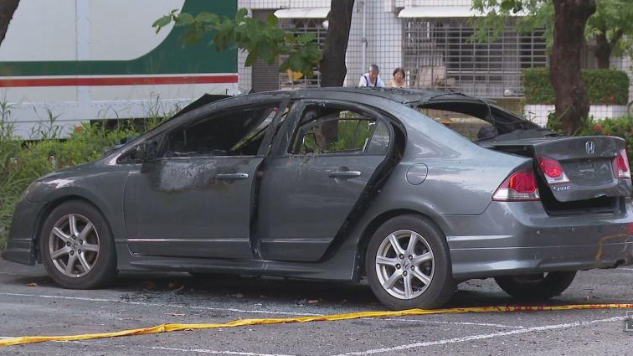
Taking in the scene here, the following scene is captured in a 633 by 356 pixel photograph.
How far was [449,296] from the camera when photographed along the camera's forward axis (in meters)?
8.80

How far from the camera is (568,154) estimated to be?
8.82 m

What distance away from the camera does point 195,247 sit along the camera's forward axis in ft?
32.0

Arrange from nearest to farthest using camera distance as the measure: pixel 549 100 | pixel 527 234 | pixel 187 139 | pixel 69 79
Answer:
pixel 527 234
pixel 187 139
pixel 69 79
pixel 549 100

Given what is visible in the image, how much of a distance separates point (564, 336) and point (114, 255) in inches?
145

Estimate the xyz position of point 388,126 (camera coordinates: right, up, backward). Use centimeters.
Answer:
(48, 35, -915)

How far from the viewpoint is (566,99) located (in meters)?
16.4

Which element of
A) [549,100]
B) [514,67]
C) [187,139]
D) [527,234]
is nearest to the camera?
[527,234]

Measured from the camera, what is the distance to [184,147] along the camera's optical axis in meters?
10.2

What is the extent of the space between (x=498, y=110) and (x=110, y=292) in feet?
10.3

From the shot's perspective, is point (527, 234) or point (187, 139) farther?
point (187, 139)

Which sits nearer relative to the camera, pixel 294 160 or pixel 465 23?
pixel 294 160

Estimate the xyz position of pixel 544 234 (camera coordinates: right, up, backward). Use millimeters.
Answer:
(1431, -357, -8613)

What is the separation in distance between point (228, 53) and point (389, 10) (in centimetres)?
2011

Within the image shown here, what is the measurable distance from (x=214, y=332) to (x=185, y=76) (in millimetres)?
8528

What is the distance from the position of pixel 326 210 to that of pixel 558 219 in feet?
5.09

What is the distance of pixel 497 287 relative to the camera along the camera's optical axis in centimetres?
1049

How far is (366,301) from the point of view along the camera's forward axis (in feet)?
31.7

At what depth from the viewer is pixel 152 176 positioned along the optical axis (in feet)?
32.8

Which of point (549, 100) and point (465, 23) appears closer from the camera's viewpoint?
point (549, 100)

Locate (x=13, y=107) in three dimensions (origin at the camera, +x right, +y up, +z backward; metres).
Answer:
(-3.13, 0.73, -14.16)

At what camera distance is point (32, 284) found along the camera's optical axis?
422 inches

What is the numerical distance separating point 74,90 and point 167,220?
539cm
